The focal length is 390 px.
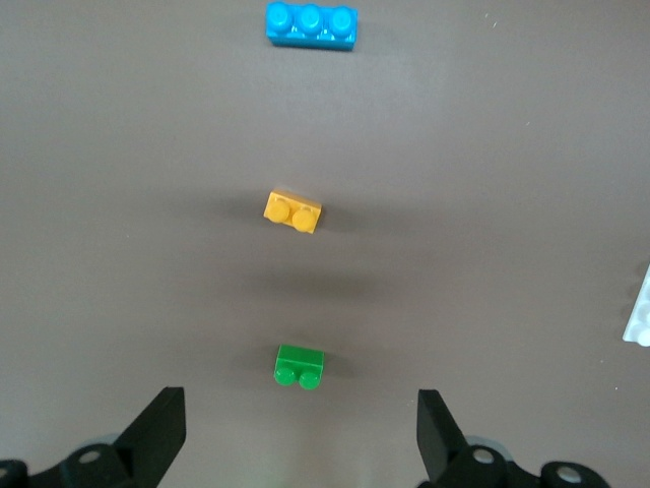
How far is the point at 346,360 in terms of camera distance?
0.56 metres

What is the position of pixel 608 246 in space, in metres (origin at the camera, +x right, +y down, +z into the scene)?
(0.370, -0.003, 0.515)

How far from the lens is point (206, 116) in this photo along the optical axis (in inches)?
18.50

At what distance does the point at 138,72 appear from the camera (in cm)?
45.6

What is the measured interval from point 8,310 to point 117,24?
40.9 cm

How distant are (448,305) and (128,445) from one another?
479mm

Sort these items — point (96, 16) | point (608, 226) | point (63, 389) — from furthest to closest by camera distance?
point (63, 389), point (608, 226), point (96, 16)

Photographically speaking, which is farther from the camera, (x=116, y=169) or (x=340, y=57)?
(x=116, y=169)

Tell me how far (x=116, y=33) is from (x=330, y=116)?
0.26m

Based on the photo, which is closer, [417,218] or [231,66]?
[231,66]

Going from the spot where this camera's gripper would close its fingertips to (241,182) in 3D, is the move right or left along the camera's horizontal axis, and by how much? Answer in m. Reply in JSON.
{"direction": "left", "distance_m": 0.098}

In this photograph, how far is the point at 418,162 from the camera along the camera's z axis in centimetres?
48.5

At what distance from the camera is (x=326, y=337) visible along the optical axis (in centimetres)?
55.2

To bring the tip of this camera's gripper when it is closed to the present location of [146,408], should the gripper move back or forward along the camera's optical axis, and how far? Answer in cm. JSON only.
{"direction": "back", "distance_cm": 2.3}

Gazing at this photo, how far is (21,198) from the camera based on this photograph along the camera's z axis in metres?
0.50

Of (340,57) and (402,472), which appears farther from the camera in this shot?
(402,472)

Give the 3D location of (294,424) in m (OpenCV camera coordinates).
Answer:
(-0.052, 0.267, 0.595)

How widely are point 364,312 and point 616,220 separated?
349 mm

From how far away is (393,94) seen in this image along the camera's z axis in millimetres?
462

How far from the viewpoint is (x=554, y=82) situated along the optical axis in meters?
0.46

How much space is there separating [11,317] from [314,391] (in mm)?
438

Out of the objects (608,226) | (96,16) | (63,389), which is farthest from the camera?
(63,389)

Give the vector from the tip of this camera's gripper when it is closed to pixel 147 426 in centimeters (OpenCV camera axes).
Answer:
(-4.7, -0.6, -4.1)

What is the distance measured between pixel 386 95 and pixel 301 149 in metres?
0.12

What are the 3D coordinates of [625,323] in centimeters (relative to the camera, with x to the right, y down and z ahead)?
(41.6, 10.5, 54.6)

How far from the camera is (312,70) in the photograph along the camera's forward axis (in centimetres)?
45.6

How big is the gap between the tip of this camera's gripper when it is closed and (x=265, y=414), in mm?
472
